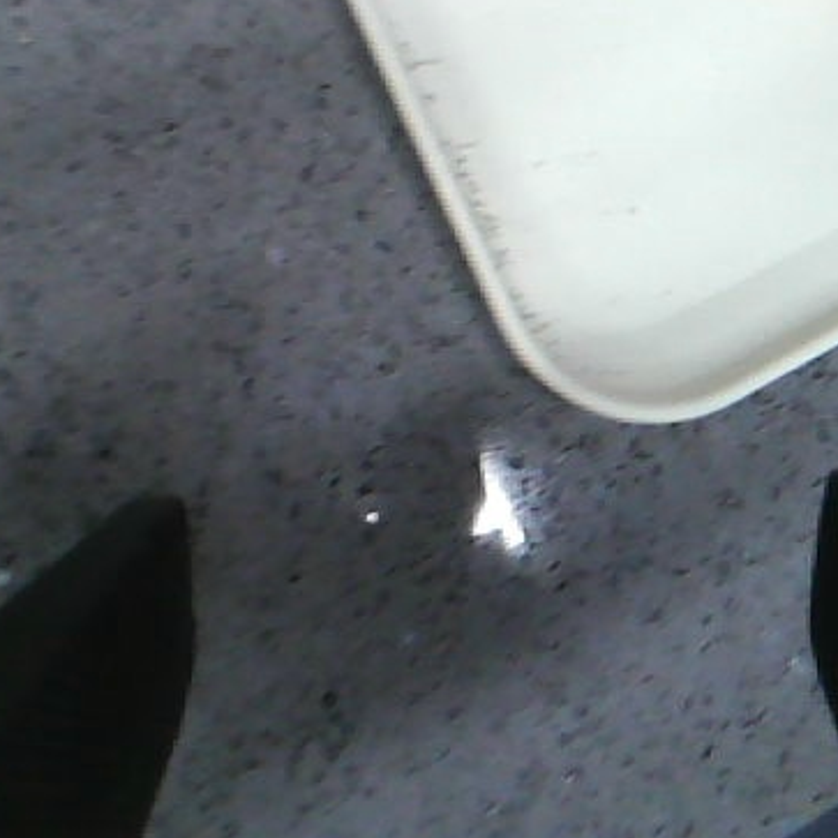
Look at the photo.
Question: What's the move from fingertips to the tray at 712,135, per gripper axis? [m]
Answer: 0.044 to the right; 0.014 up; 0.118 forward

